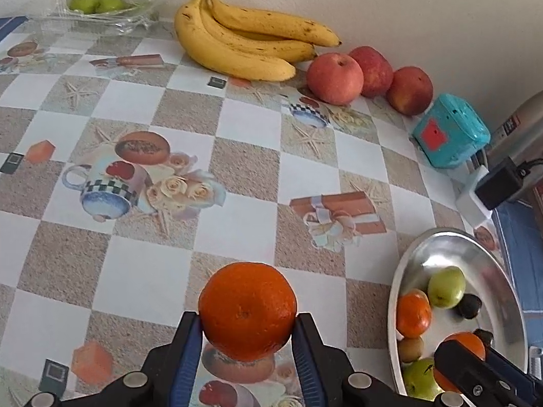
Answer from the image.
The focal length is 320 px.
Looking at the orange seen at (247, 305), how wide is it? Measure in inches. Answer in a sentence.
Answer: The orange seen at (247, 305) is approximately 1.4 inches in width.
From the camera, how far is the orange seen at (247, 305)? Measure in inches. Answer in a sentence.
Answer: Relative to the camera, the orange seen at (247, 305) sits at a depth of 4.3 inches.
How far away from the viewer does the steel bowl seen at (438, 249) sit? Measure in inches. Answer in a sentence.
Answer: The scene depth at the steel bowl seen at (438, 249) is 11.1 inches.
